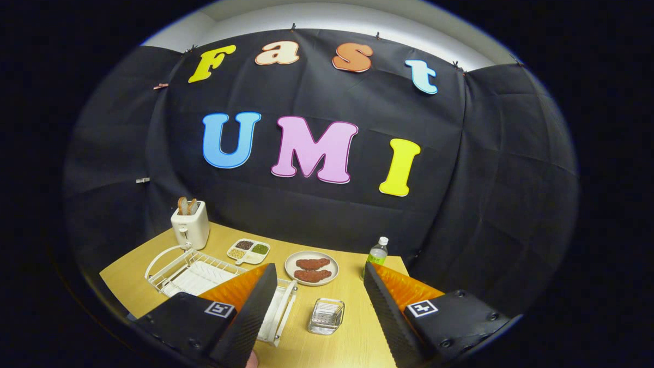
> Distance between the surface at [259, 296] and the white dish rack at [188, 270] please
Measure in centimetres. Return JSON.
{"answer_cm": 57}
> Which is at a greater distance from the camera, the white dish rack at [188, 270] or the surface at [231, 119]? Return JSON.
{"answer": "surface at [231, 119]"}
> Judging from the image, how far is the surface at [420, 223] from the surface at [217, 144] in centimetres? Return JSON.
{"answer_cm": 110}
> Estimate depth: the surface at [259, 296]. Measure in centimetres. Return JSON.
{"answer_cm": 8}
> Estimate the distance from the camera to the surface at [318, 195]. Measure in centimetres. Return JSON.
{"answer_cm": 78}
> Please give distance of the surface at [233, 134] from the surface at [318, 195]. Measure in centimetres. Return JSON.
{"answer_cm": 51}
> which is nearer, the surface at [420, 223] or the surface at [233, 134]
Return JSON.
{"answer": "surface at [233, 134]"}
